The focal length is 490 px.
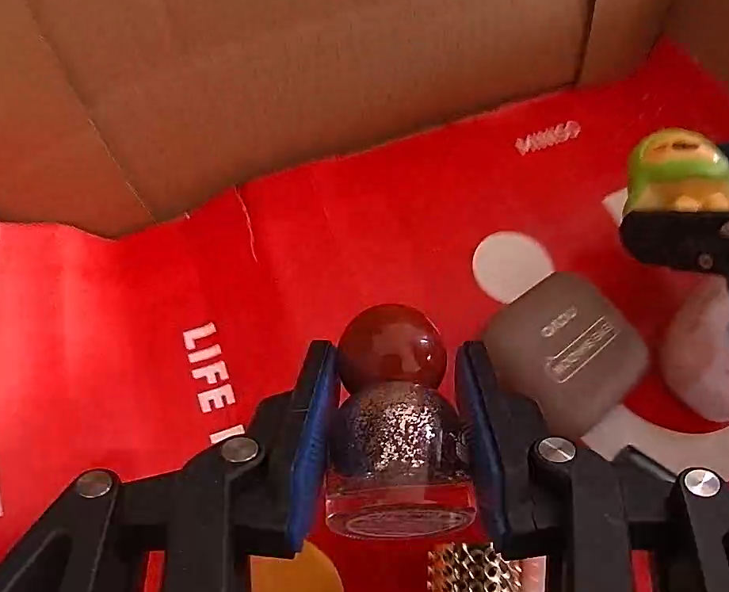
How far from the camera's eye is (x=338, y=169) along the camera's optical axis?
0.199m

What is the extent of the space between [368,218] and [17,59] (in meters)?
0.141

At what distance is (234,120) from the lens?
169 mm

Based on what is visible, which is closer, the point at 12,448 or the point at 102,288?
the point at 12,448

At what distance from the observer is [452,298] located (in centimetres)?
17.1

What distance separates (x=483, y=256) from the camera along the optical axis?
17.8 cm

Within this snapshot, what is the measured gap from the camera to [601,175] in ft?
0.638

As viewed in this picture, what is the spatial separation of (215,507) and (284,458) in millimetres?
17

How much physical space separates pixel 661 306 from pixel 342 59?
0.504ft

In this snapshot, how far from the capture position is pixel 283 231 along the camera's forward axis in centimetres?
18.4

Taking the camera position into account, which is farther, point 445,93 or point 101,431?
point 445,93

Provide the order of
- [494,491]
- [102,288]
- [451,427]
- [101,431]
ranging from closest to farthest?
[494,491], [451,427], [101,431], [102,288]

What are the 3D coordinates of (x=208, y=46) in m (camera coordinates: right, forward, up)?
(-0.053, 0.139, 0.080)

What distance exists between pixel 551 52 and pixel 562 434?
165 millimetres

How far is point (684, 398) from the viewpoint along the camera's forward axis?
0.450ft

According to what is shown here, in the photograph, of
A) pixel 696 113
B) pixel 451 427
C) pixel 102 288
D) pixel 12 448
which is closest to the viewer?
pixel 451 427

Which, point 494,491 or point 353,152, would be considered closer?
point 494,491

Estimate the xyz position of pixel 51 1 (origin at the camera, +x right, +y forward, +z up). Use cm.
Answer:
(-9.4, 10.2, 8.1)

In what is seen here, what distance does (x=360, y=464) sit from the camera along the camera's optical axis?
90 mm

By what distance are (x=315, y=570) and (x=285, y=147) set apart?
0.504ft

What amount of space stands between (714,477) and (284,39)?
170 mm

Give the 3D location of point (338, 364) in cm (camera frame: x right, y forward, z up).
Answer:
(-0.6, 11.5, -1.6)

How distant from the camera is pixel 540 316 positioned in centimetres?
14.4
